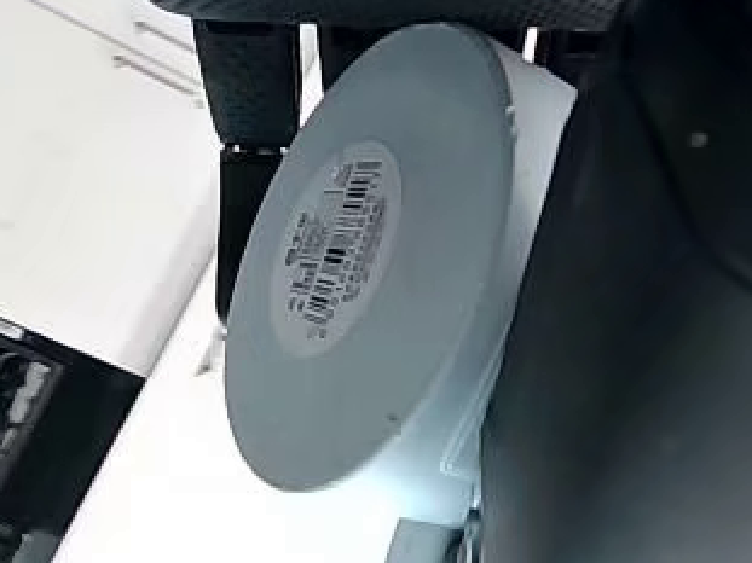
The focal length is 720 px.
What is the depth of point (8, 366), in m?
0.997
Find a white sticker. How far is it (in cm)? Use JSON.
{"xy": [339, 235], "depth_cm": 9.1}
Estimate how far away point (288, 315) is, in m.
0.097
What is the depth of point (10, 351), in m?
1.000
